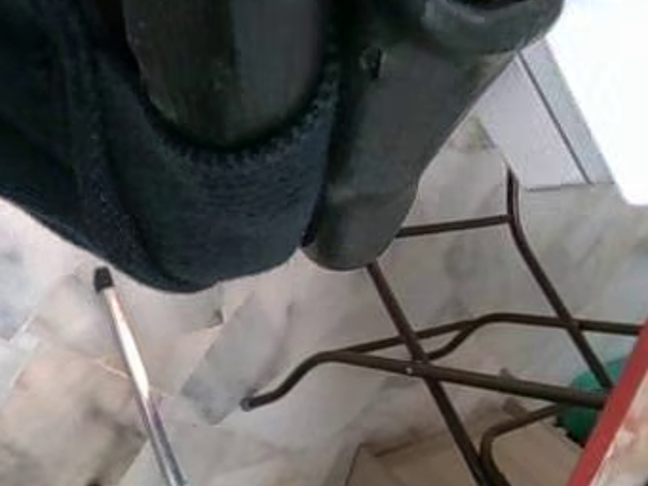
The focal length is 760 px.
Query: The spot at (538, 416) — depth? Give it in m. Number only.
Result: 1.12
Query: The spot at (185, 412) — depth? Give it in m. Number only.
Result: 1.27
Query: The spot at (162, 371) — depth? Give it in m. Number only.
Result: 1.20
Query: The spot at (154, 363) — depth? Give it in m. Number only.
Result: 1.18
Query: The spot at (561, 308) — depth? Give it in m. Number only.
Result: 1.30
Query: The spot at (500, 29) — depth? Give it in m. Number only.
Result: 0.07
